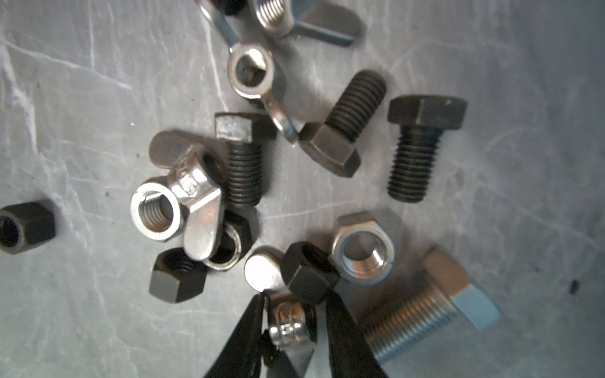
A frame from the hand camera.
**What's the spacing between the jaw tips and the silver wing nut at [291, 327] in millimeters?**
11 millimeters

